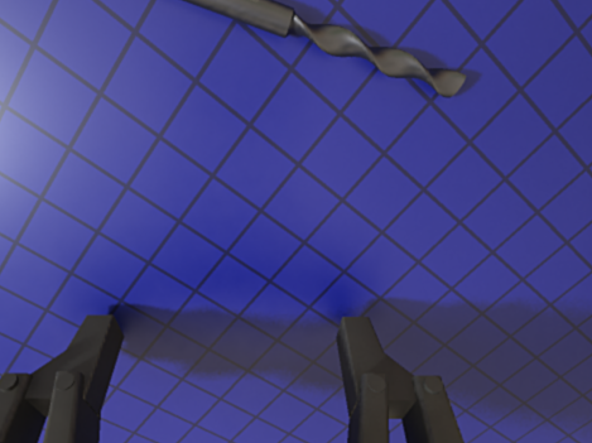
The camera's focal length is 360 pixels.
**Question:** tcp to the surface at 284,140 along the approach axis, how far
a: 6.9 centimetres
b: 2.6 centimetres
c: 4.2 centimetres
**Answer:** b

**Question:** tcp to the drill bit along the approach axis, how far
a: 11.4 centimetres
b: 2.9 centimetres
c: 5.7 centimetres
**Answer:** b

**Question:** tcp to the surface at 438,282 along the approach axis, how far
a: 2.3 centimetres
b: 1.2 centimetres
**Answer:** b

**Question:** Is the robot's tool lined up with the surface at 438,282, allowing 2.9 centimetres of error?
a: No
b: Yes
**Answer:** a

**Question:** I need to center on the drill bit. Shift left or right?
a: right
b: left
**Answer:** a

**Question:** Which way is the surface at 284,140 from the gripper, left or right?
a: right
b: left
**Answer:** a

